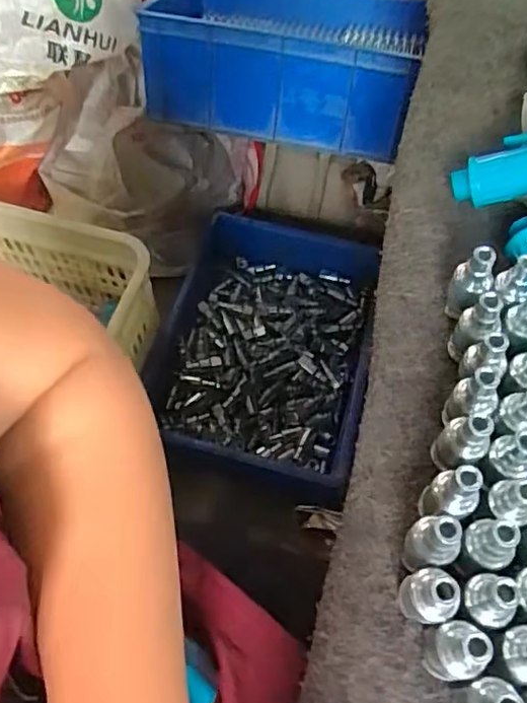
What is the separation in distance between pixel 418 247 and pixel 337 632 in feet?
0.782

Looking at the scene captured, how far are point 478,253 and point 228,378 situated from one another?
56.4 cm

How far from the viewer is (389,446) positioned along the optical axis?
32.3 centimetres

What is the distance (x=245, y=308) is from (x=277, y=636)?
0.566m

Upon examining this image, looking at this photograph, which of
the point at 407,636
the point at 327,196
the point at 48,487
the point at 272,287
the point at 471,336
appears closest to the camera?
the point at 48,487

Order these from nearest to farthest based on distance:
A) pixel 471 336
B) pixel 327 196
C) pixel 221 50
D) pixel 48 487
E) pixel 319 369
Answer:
pixel 48 487 < pixel 471 336 < pixel 221 50 < pixel 319 369 < pixel 327 196

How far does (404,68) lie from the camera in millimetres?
715

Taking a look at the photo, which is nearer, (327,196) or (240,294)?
(240,294)

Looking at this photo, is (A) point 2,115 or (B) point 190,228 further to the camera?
(B) point 190,228

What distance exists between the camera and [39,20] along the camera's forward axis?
0.744m

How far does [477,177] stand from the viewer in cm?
38.4

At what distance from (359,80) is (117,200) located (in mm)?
372

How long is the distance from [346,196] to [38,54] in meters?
0.570

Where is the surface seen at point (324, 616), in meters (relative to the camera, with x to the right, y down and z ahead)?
(0.030, 0.127, 0.288)

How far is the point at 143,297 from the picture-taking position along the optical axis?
29.96 inches

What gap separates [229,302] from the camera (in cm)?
92.0

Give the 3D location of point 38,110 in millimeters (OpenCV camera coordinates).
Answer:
(-312, -335, 828)

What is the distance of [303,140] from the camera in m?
0.817

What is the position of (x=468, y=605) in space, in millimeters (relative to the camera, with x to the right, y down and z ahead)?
(89, 110, 259)

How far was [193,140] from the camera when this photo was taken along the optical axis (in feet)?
3.076

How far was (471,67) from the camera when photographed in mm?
466

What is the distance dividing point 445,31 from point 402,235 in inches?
8.32

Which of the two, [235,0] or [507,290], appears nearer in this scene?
[507,290]
